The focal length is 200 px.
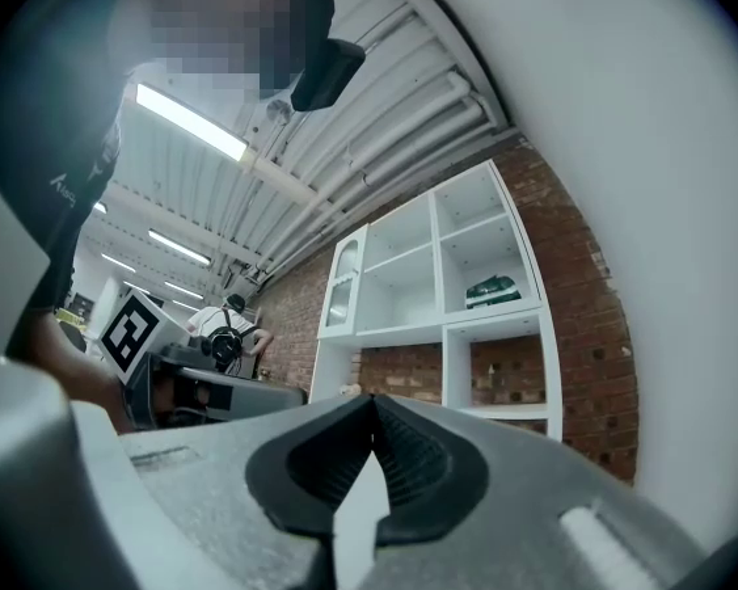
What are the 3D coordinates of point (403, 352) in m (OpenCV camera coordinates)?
(0.186, 0.313, 1.054)

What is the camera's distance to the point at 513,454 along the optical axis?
1.73 inches

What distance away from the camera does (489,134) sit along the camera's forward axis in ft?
3.620

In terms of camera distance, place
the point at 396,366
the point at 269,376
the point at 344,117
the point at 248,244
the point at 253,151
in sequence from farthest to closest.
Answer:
the point at 248,244, the point at 269,376, the point at 253,151, the point at 344,117, the point at 396,366

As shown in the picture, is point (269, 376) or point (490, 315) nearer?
point (490, 315)

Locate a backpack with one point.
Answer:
(230,331)

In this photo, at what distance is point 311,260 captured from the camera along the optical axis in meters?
2.647

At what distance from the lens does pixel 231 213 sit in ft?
8.439

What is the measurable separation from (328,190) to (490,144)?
1408 mm

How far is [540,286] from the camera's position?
16.78 inches

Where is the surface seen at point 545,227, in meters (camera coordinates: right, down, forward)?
(0.834, -0.318, 0.717)

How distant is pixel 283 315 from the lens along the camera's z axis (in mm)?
2603

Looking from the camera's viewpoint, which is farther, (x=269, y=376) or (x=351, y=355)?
(x=269, y=376)

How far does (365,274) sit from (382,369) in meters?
0.554

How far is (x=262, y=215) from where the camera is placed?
8.621ft

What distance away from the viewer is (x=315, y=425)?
0.226 feet

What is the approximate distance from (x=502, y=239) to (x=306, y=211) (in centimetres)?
185.9

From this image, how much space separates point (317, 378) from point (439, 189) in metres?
1.165
